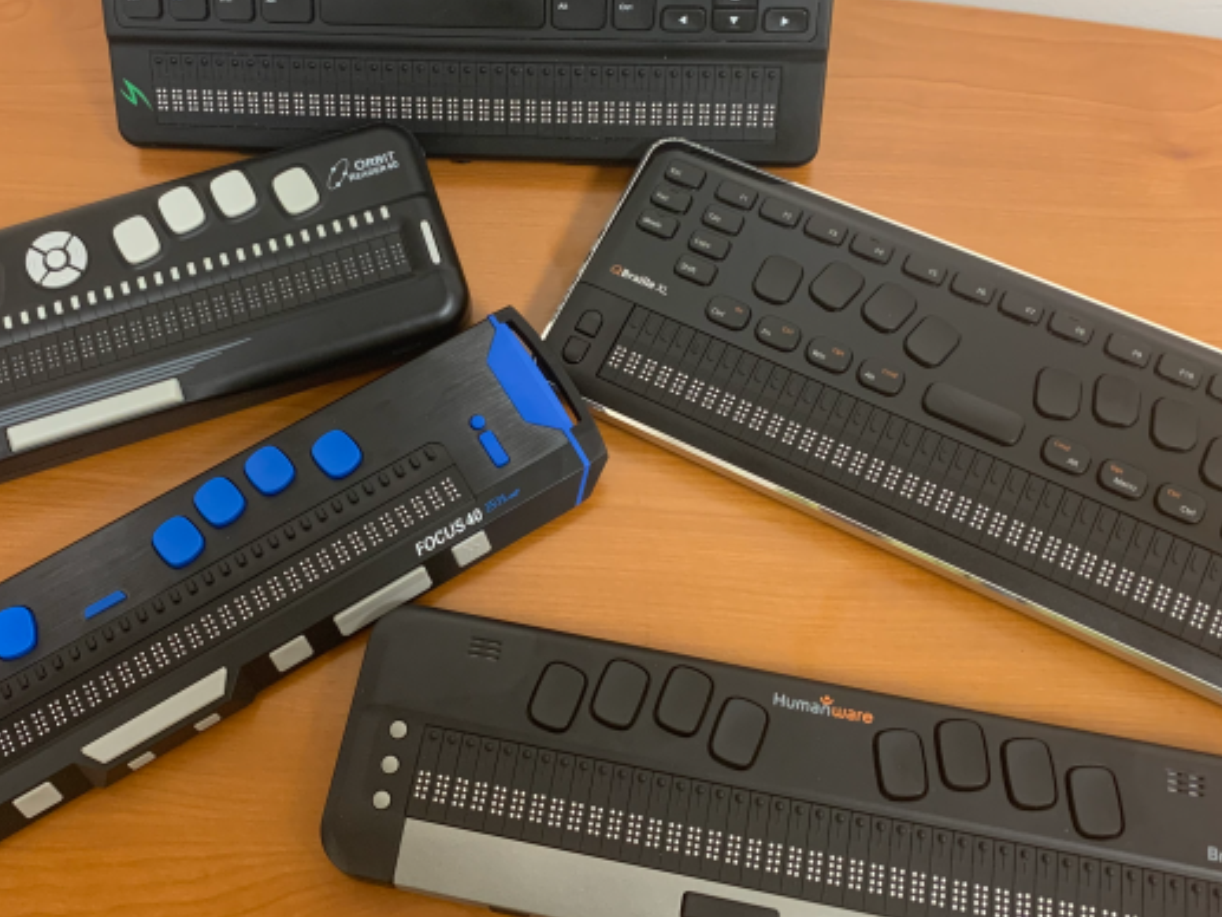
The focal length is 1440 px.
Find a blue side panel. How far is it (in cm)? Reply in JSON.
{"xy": [530, 388], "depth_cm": 50.9}
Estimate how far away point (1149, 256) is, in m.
0.56
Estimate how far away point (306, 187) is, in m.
0.55
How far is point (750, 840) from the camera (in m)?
0.45
